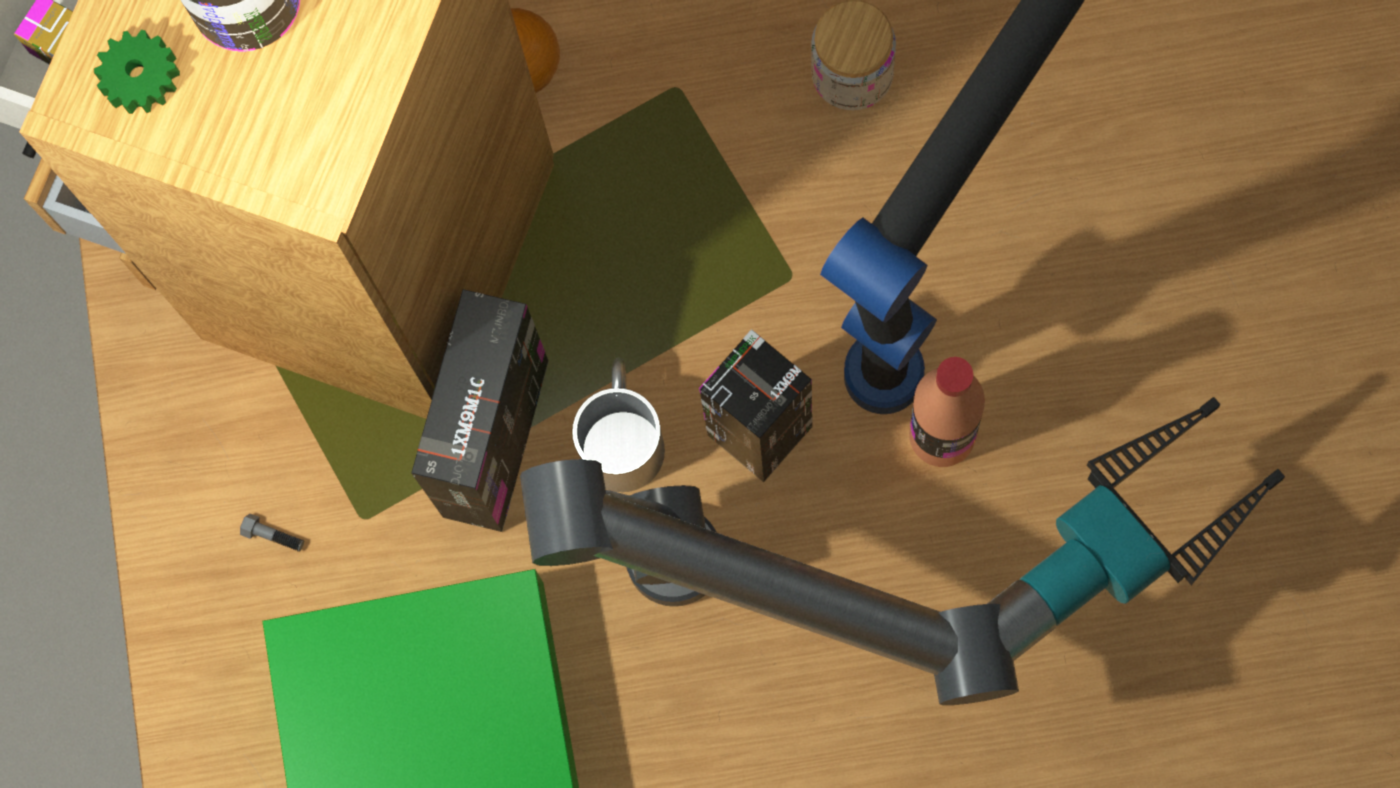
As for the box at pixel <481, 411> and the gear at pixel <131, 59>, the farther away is the box.
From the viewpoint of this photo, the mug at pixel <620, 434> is 249 cm away.
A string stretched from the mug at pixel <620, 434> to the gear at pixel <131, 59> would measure 69 cm.
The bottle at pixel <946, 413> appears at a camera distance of 231 cm.
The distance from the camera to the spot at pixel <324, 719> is 237 cm.
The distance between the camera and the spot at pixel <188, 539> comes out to 249 cm.
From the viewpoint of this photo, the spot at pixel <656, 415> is 241 cm away.
